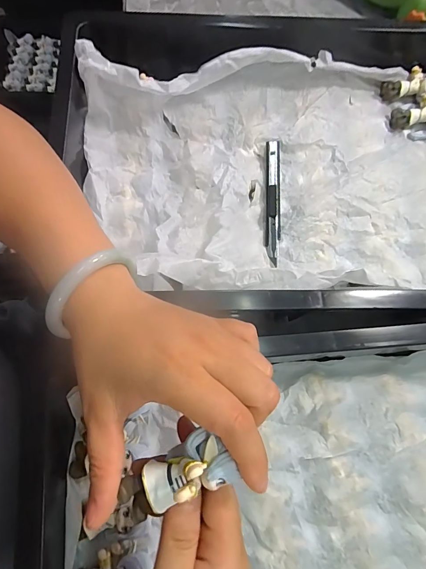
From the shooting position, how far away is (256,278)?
0.298m

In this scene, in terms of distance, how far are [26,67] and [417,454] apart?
129.2 centimetres

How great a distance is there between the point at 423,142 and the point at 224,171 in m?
0.238

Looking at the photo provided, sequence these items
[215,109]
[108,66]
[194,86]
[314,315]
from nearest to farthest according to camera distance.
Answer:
1. [314,315]
2. [108,66]
3. [194,86]
4. [215,109]

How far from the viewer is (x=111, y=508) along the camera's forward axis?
14.3 centimetres

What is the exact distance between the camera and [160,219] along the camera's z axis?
1.083ft

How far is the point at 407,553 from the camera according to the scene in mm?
276

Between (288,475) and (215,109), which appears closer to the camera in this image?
(288,475)

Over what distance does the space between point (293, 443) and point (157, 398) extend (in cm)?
19.1

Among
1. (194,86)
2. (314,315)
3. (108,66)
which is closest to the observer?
(314,315)

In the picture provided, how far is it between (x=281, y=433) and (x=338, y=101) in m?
0.361

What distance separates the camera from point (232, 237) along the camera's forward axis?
326mm

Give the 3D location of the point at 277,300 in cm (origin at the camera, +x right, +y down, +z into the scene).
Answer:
(5.0, 1.3, 26.6)

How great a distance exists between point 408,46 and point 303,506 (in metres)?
0.496

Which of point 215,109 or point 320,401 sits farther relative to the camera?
point 215,109

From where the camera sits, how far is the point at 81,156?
332 millimetres

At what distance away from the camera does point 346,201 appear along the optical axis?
13.76 inches

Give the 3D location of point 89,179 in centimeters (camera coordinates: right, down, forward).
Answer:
(-12.4, -10.4, 32.4)

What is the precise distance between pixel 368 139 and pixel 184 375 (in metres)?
0.361

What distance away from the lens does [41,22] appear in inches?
38.53

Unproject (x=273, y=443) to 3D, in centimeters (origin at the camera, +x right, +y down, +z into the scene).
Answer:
(5.0, 13.7, 28.8)

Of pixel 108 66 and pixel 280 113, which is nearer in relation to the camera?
pixel 108 66

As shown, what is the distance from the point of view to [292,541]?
0.270m
